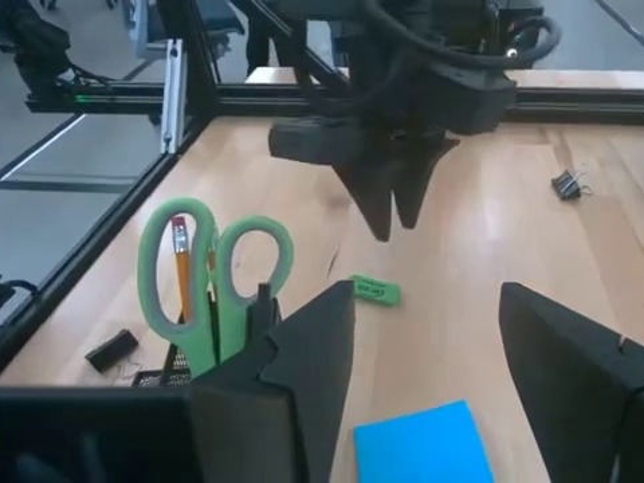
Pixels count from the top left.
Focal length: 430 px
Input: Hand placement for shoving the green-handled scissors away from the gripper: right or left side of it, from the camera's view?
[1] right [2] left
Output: [1] right
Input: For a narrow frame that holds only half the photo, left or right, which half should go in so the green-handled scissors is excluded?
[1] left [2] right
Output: [2] right
